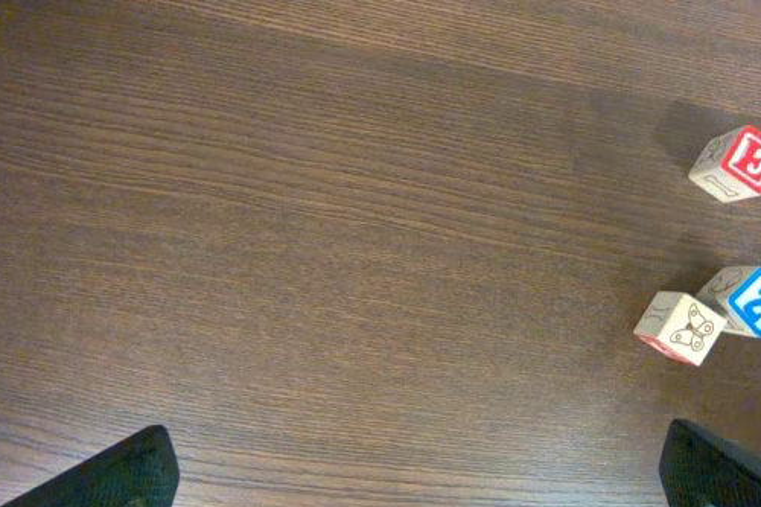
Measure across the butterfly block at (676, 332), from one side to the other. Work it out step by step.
Real size: about 3.4 cm
Edges: (664, 352), (696, 301)
Apparent size = sqrt((696 - 664)^2 + (352 - 301)^2) = 60 px
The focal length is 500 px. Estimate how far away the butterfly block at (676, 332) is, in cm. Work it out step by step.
Depth = focal length * real size / apparent size = 500 * 3.4 / 60 = 28.3 cm
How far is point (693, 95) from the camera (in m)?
0.30
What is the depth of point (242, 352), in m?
0.29
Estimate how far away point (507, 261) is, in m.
0.30
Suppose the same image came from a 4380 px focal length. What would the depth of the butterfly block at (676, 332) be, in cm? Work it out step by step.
Depth = focal length * real size / apparent size = 4380 * 3.4 / 60 = 248.2 cm
